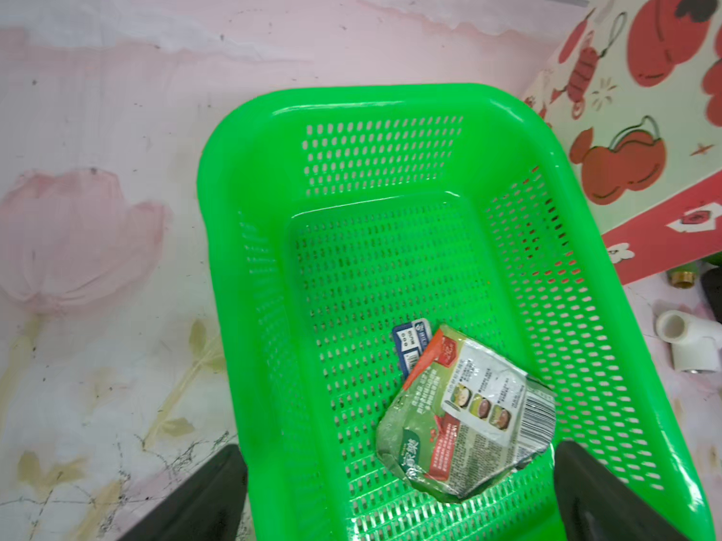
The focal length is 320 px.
Q1. Along the approach direction, how far is the packet at (468,422) past the fingertips in inches?
A1. 4.9 inches.

Q2. For a student exercise: find the displacement, in the gripper frame, from the fingertips to the green basket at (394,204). In inches, please.
A2. 0.2 inches to the left, 0.3 inches up, 9.8 inches forward.

Q3. How far should you strafe to line up with the packet at (468,422) in inches?
A3. 2.2 inches to the right.

